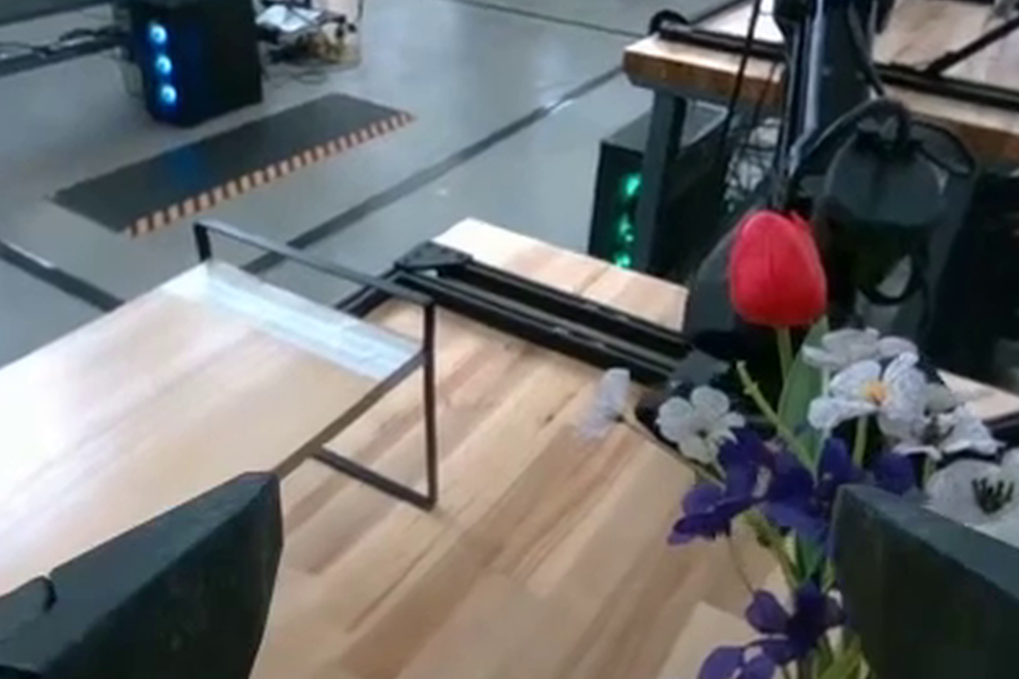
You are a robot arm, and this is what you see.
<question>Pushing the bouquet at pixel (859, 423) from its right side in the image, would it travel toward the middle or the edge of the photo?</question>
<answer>the middle</answer>
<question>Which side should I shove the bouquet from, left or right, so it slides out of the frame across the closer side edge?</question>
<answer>left</answer>
